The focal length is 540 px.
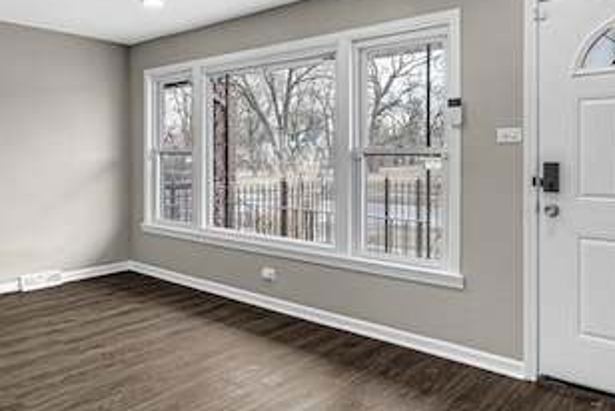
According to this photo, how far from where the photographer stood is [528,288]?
132 inches

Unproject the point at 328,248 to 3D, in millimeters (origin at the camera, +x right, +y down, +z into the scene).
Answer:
(123, 313, 4252)

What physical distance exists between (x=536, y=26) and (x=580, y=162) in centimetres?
79

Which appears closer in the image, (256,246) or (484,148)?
(484,148)

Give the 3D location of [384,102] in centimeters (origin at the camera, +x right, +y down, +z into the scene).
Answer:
(52, -76, 396)

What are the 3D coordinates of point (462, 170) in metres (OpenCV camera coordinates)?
(0.92, -0.23, 3.52)

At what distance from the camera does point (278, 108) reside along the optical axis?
15.2ft

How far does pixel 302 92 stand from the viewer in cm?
445

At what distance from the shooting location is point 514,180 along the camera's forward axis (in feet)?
11.0

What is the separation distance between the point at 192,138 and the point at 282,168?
1.11 meters

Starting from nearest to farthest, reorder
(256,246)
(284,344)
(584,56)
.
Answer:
(584,56), (284,344), (256,246)

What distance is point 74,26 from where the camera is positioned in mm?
4688

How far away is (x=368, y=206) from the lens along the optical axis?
4.11m

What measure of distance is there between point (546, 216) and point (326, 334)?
5.41ft

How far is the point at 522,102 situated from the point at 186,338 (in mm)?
2618

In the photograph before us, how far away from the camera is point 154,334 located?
3.82 m

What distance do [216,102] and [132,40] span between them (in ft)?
4.13

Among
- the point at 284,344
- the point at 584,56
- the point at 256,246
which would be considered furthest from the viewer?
the point at 256,246

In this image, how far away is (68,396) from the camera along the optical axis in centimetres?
281

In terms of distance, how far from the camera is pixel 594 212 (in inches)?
124

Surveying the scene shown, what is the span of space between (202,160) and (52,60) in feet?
5.77

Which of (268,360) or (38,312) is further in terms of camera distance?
(38,312)

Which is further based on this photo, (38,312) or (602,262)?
(38,312)
